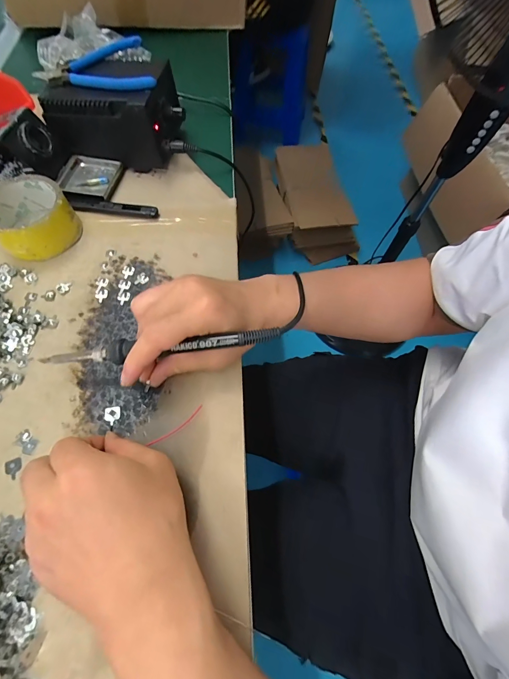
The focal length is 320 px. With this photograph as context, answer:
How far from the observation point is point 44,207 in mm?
390

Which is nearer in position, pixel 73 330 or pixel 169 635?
pixel 169 635

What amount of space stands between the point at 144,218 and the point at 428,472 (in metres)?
0.419

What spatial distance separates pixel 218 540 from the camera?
251 millimetres

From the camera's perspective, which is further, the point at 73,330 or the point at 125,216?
the point at 125,216

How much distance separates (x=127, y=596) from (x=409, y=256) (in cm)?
138.8

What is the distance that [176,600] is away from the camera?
176 mm

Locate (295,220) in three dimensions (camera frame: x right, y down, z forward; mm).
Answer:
(150, -447, 1177)

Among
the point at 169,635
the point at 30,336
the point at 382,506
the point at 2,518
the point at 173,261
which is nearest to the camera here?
the point at 169,635

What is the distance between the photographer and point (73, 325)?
0.327 m

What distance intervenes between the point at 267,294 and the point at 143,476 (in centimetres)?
18.6

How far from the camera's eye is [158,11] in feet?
2.636

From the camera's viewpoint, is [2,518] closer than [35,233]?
Yes

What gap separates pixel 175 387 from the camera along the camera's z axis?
30.3cm

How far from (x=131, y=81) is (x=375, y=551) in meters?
0.633

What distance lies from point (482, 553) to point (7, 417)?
41.5cm

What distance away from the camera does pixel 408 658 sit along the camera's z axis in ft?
1.180

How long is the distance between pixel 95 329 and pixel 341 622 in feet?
1.434

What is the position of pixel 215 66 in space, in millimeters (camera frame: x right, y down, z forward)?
(-75, -517, 586)

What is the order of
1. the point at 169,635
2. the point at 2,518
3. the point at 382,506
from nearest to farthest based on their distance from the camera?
the point at 169,635, the point at 2,518, the point at 382,506

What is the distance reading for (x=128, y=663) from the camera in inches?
6.67

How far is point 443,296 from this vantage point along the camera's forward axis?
1.094 ft

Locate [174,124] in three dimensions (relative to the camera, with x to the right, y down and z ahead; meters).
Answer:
(-0.108, -0.290, 0.420)
